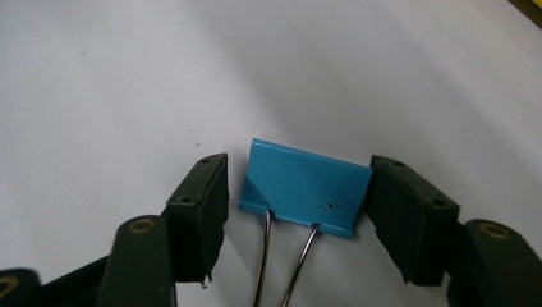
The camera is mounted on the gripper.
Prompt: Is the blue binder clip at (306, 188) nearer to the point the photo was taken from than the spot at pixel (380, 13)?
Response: Yes

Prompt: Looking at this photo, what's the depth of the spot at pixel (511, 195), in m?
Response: The depth is 0.105 meters.

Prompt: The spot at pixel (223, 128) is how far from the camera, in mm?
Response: That's 120 millimeters.

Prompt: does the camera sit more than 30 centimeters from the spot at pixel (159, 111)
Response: No

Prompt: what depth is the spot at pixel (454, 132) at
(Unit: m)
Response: The spot at pixel (454, 132) sits about 0.113 meters away.

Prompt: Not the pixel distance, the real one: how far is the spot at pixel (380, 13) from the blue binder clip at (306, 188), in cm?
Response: Best guess: 9.4 centimeters.

